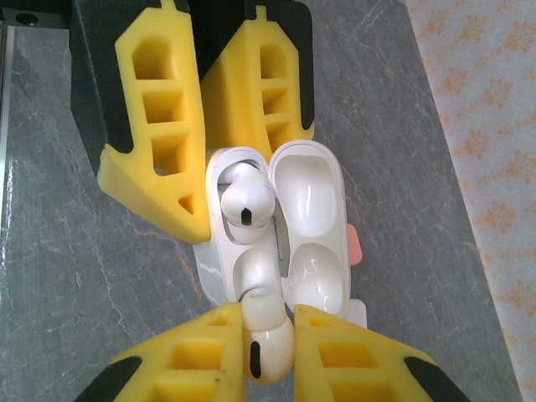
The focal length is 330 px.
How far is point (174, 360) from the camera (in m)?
0.068
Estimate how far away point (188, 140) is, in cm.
9.0
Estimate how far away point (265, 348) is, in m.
0.079
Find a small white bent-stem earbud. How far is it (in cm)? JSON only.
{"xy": [269, 330], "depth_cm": 8.1}
